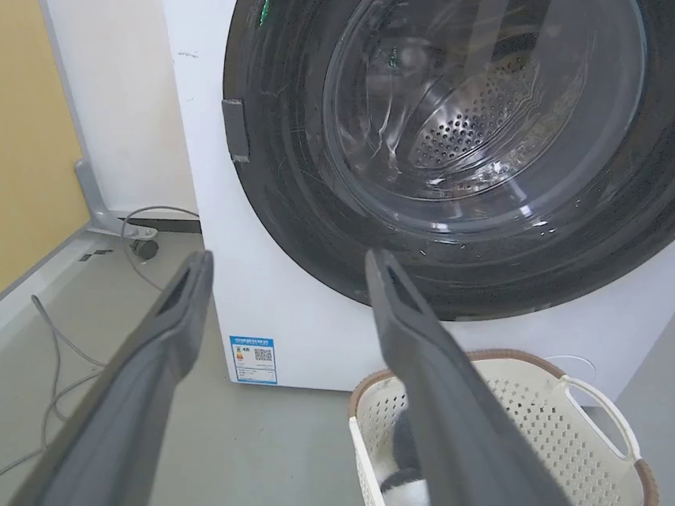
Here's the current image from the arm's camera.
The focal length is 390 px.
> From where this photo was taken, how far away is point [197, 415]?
About 630 mm.
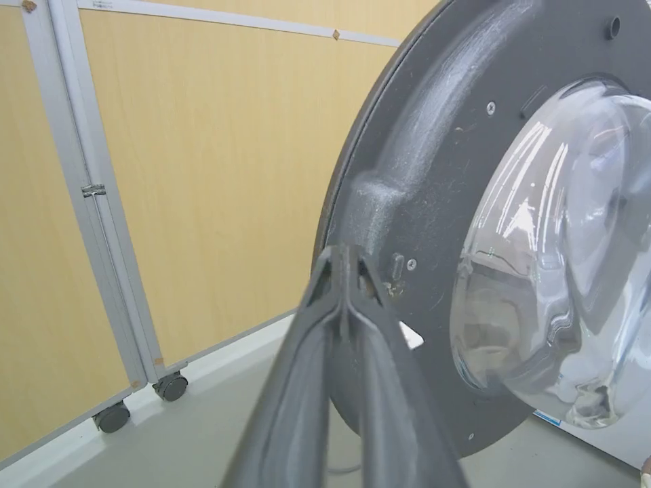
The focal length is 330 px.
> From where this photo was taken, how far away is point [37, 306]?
About 567 mm.
